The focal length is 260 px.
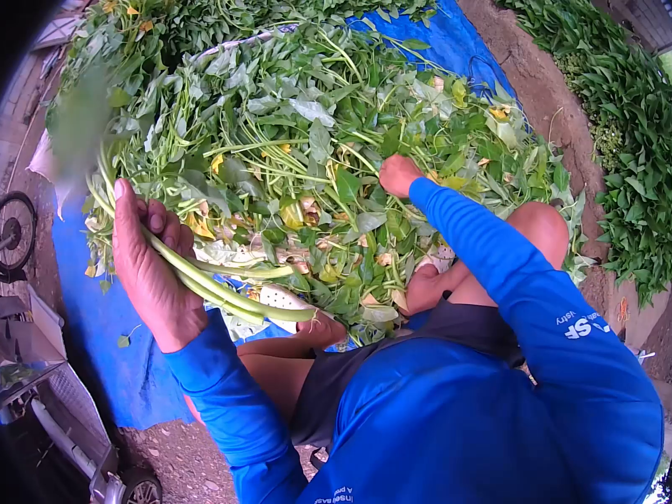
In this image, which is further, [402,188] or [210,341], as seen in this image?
[402,188]

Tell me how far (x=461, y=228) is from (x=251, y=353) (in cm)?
37.2

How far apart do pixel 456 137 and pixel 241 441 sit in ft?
2.569

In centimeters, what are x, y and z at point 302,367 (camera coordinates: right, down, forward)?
(-6.1, 19.3, 40.6)

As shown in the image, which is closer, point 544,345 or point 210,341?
point 544,345

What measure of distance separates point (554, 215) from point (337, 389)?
0.470 metres

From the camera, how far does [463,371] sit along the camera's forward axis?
28.4 cm

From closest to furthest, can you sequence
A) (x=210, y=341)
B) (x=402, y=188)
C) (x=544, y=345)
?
(x=544, y=345)
(x=210, y=341)
(x=402, y=188)

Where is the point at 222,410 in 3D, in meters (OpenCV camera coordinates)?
(-0.132, 0.173, 0.228)

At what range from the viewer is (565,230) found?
0.305 m

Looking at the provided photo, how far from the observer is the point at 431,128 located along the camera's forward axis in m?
0.642

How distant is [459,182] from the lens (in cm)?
61.2

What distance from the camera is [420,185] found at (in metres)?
0.420

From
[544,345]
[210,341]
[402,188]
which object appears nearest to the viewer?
[544,345]

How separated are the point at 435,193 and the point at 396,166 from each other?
11.0 cm

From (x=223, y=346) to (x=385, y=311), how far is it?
1.522ft

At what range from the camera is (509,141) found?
60.7 centimetres

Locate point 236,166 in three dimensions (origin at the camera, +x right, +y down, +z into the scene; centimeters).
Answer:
(-23.8, -20.1, 55.6)

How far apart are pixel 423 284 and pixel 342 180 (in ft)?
1.064

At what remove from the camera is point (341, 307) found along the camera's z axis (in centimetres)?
71.9

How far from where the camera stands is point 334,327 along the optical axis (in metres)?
0.668

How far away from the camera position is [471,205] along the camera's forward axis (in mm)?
355
